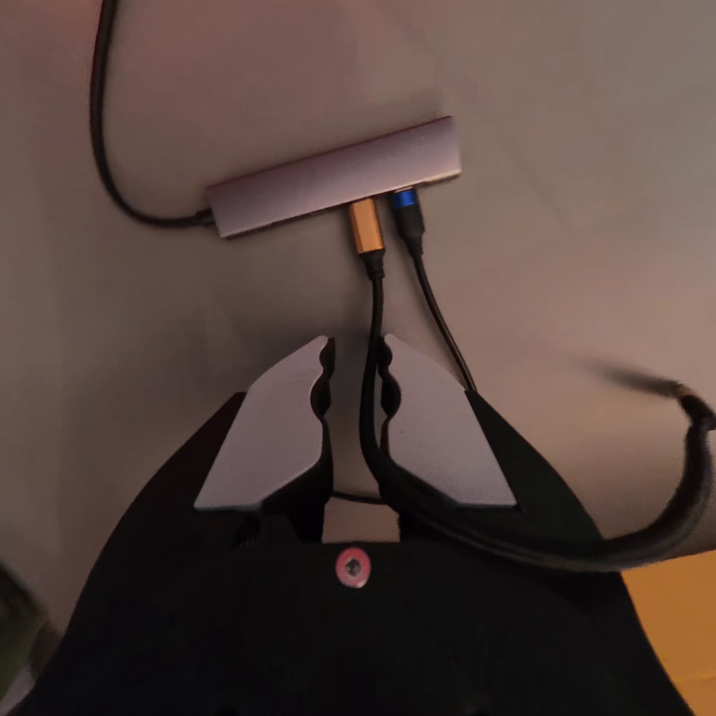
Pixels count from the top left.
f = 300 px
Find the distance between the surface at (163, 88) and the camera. 12.8 centimeters
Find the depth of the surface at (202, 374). 16.2 centimeters
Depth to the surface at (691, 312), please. 13.3 centimeters
